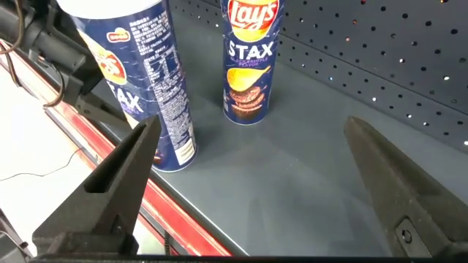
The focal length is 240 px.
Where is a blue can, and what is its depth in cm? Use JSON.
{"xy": [252, 17], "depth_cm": 20.8}
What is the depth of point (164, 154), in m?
0.257
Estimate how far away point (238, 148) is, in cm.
31.7
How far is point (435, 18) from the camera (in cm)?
25.8
